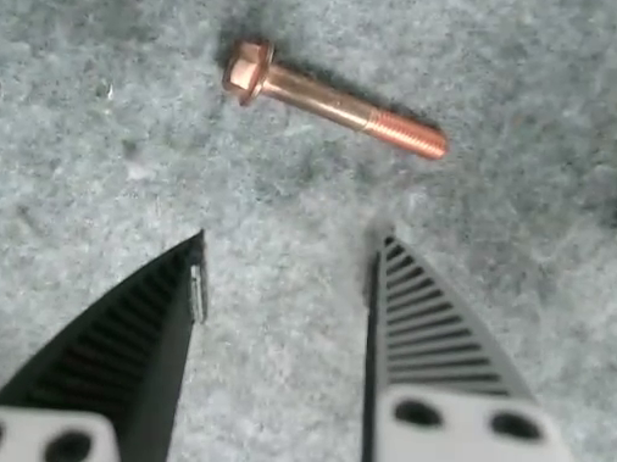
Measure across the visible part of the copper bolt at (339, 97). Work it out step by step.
Real span ≈ 6.2 cm
Opposite edges: (227, 65), (416, 119)
Span in the image = sqrt((416 - 227)^2 + (119 - 65)^2) = 197 px
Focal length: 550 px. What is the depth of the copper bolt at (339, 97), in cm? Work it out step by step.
Depth = focal length * real span / span in the image = 550 * 6.2 / 197 = 17.3 cm
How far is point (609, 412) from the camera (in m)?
0.20
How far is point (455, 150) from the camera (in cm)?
17.4
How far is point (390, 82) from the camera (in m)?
0.17
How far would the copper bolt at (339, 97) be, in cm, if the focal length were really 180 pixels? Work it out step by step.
Depth = focal length * real span / span in the image = 180 * 6.2 / 197 = 5.7 cm
